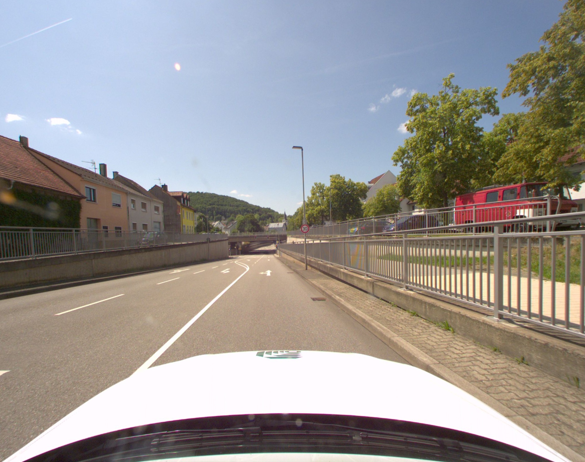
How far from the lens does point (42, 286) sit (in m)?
10.7

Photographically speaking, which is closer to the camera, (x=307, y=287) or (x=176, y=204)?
(x=307, y=287)

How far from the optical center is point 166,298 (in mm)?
8485

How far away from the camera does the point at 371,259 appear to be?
26.9ft

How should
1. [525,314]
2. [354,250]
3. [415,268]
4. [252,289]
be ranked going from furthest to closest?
[252,289] > [354,250] > [415,268] > [525,314]

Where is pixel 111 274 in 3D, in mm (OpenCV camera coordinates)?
(-11172, 2641, 16210)

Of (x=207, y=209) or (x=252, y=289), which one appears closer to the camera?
(x=252, y=289)

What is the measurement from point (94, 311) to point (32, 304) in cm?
292

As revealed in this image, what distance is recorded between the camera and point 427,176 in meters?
17.2

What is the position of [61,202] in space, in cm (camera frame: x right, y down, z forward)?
(-1849, -222, 2100)

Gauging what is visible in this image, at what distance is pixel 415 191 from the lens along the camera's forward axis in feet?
59.5

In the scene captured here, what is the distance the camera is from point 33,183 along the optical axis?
59.8 feet

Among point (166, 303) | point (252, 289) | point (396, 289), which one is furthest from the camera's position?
point (252, 289)

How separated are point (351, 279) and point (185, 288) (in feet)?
21.1

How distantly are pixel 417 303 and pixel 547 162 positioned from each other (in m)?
9.64

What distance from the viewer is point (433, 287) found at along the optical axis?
21.1ft

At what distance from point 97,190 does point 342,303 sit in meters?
29.0

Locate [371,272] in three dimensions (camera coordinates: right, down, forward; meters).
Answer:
(2.33, 1.24, 8.25)

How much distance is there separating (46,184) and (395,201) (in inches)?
1981

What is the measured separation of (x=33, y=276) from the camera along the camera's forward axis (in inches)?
417

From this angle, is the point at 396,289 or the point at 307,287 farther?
the point at 307,287

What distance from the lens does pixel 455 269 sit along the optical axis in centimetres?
457

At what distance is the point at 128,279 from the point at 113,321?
1035 centimetres
